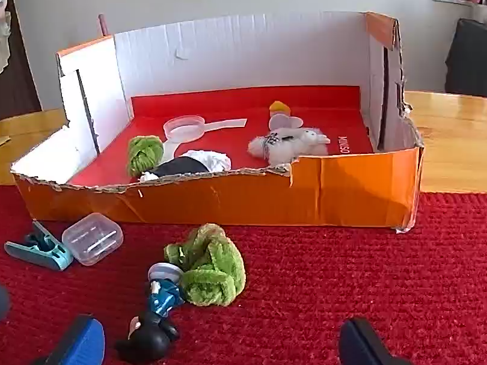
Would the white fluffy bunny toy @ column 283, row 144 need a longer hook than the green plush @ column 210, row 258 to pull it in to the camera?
yes

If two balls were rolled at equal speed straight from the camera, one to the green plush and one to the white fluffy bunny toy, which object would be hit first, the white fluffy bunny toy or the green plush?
the green plush

